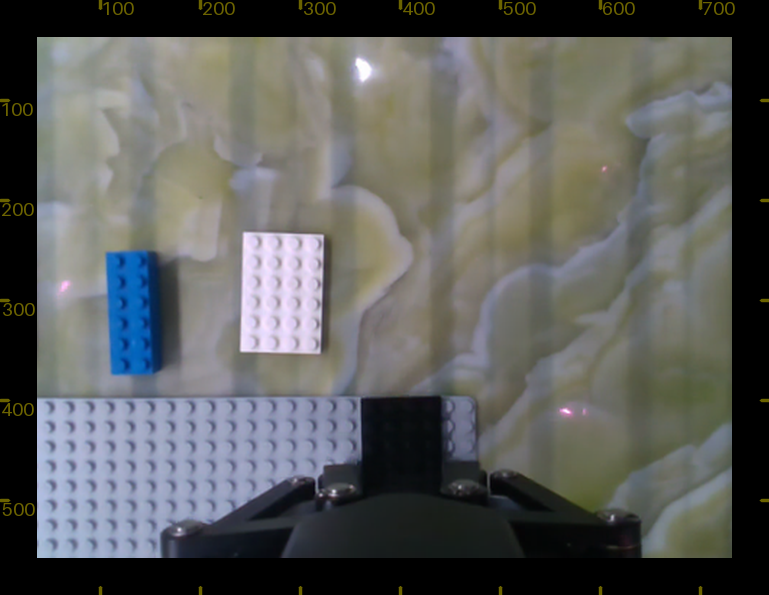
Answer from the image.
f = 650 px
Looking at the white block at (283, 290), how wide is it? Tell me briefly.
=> Looks like 0.033m.
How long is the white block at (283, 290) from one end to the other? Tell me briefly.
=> Best guess, 0.048m.
